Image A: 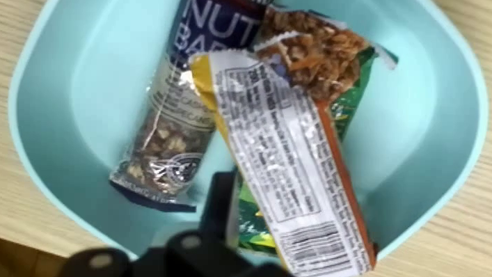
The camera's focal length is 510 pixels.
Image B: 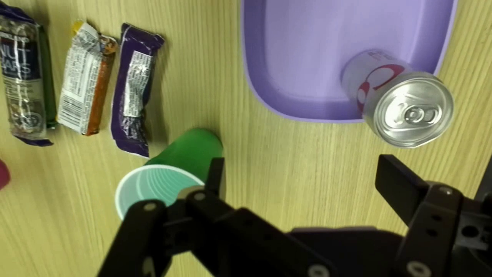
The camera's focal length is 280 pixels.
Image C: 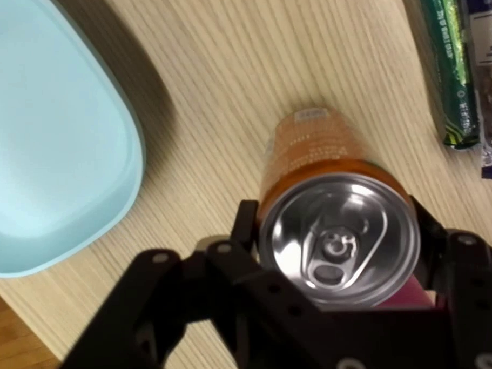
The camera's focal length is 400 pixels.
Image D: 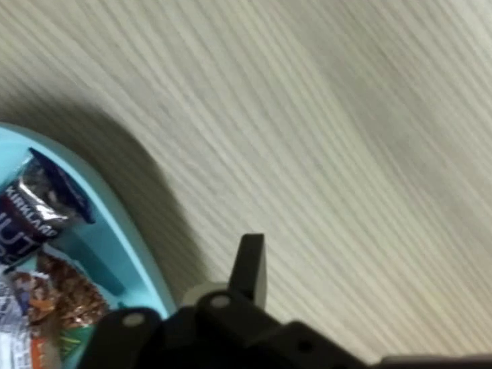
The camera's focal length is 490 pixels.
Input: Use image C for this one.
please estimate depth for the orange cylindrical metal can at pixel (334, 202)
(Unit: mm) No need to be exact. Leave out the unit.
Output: 137
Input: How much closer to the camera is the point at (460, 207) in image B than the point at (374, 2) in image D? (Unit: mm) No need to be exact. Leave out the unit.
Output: 91
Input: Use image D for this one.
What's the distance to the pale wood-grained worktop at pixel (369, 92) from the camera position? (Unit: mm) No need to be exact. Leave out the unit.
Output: 208
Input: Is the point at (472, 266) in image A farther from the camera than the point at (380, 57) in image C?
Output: yes
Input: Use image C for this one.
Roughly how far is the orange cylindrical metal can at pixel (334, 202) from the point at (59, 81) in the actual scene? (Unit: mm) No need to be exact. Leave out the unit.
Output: 195
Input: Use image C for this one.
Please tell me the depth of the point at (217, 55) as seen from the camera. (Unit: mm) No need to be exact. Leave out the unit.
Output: 230
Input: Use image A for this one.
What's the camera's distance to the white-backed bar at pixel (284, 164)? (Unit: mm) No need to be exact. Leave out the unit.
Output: 198
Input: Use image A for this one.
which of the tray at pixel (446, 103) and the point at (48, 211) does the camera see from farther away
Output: point at (48, 211)
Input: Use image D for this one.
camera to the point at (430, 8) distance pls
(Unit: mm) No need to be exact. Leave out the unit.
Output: 191
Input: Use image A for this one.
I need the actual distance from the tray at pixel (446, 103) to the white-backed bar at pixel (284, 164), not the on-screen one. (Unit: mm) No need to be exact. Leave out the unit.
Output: 81
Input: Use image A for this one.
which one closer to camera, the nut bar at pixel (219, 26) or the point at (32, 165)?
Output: nut bar at pixel (219, 26)
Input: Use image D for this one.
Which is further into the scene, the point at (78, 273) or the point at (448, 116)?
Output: point at (78, 273)
